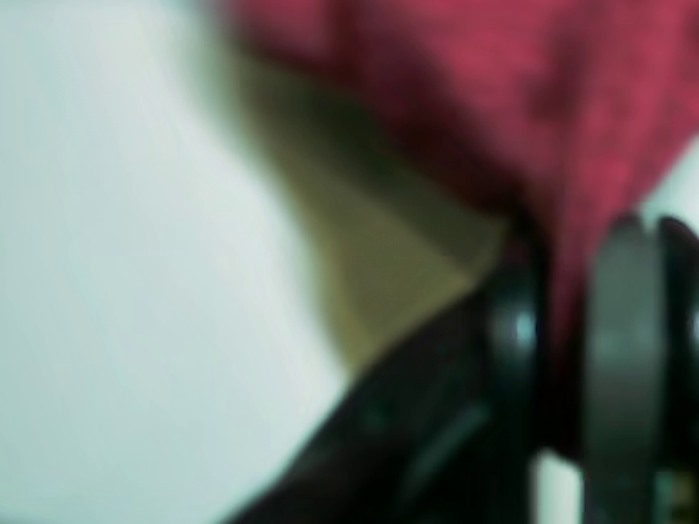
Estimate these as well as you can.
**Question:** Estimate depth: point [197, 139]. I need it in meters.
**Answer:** 0.167 m.

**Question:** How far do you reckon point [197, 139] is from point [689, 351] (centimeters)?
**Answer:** 10.2 cm.

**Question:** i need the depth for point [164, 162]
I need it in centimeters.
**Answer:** 16.9 cm.

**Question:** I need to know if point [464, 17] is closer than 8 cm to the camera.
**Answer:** No.

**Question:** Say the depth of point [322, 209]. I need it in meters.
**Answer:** 0.163 m.

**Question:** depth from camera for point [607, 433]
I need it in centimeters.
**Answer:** 9.4 cm.

